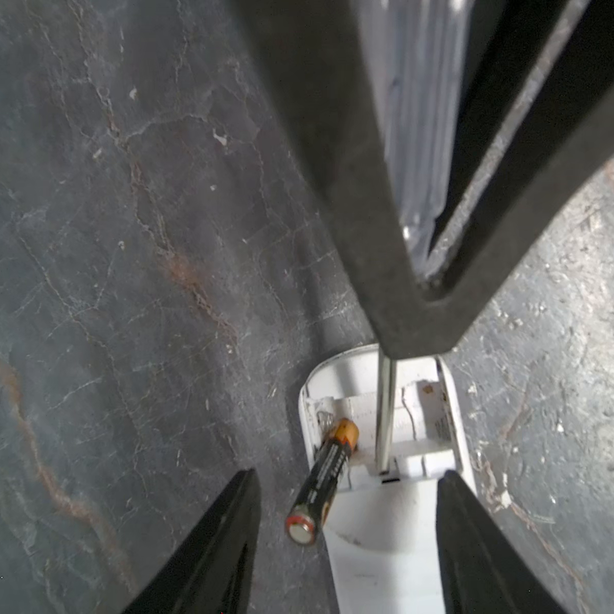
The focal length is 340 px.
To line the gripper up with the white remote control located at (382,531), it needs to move 0.015m right.
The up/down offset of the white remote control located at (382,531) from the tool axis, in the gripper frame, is 0.040m down.
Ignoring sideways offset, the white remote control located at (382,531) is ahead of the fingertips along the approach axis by 0.015m.
